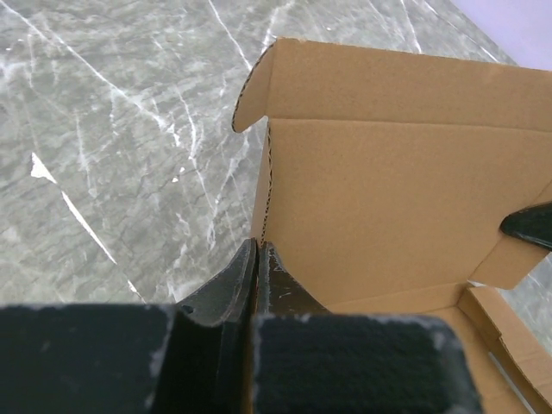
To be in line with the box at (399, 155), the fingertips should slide 6.8cm to the right.
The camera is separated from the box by 17.0cm.
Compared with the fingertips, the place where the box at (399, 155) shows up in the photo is higher.
